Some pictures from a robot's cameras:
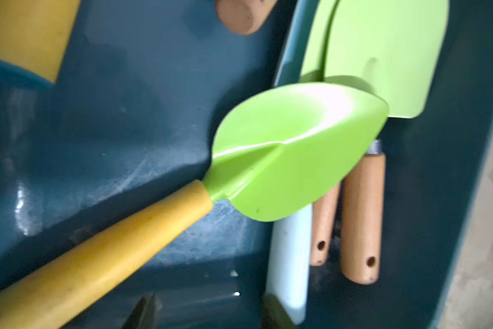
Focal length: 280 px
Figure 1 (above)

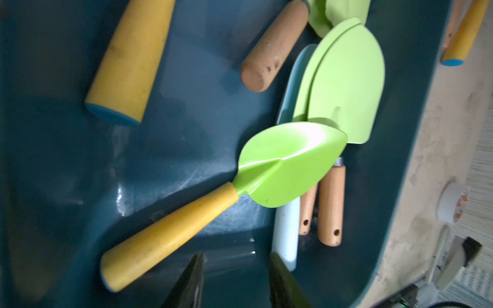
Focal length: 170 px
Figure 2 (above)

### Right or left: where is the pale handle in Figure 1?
left

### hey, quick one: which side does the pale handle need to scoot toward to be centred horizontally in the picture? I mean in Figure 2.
right

